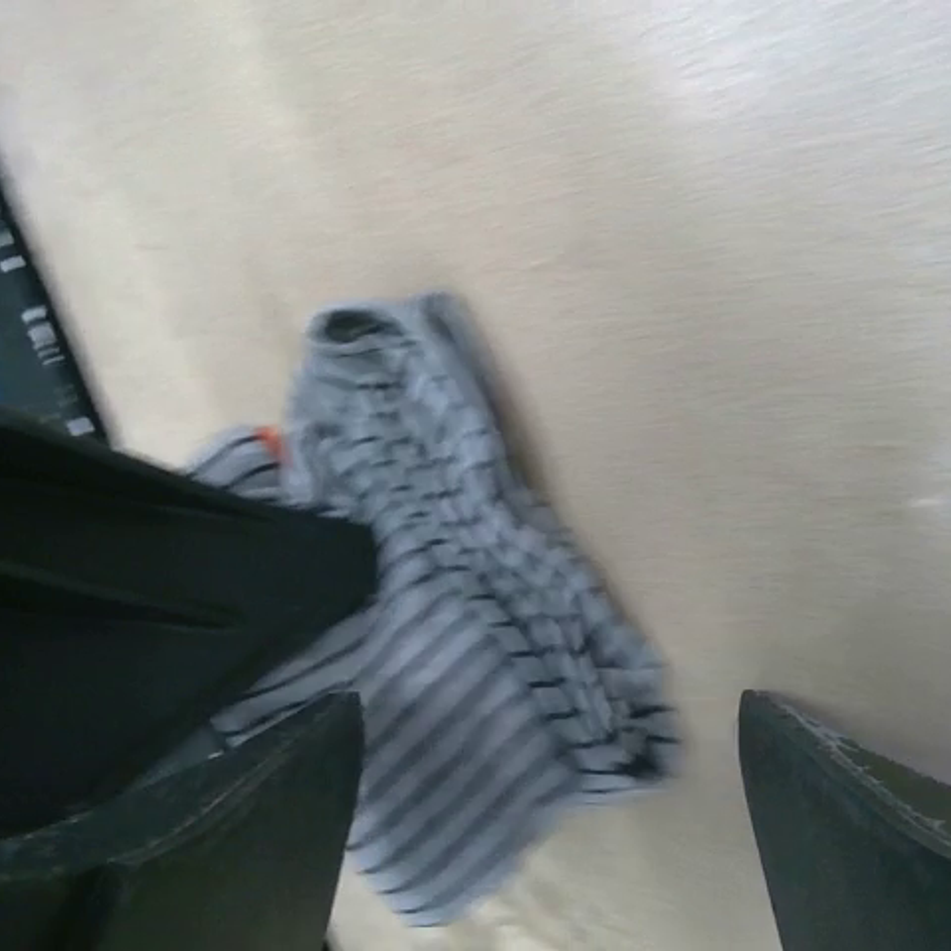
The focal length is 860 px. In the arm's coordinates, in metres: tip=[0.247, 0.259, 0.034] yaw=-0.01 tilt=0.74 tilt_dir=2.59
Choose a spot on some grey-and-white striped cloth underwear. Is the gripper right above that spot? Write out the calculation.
Grey-and-white striped cloth underwear: pixel (492, 658)
Spot straight below the gripper: (622, 639)
Gap right in the picture ≈ -0.020 m
Gap up in the picture ≈ -0.004 m
Picture right, in the arm's axes = (cos(yaw), sin(yaw)) = (cos(-0.01), sin(-0.01)) = (1.000, -0.010)
Picture up, in the arm's axes = (-sin(yaw), cos(yaw)) = (0.010, 1.000)
Move = gap right × picture right + gap up × picture up = -0.020 × (1.000, -0.010) + (-0.004) × (0.010, 1.000) = (-0.020, -0.004) m
New position = tip + move = (0.247, 0.259) + (-0.020, -0.004) = (0.227, 0.255) m
Length of the move = √((-0.020)² + (-0.004)²) = 0.02040 m
Lined up (within 0.02 m)? 0.02040 ≥ 0.02, so no
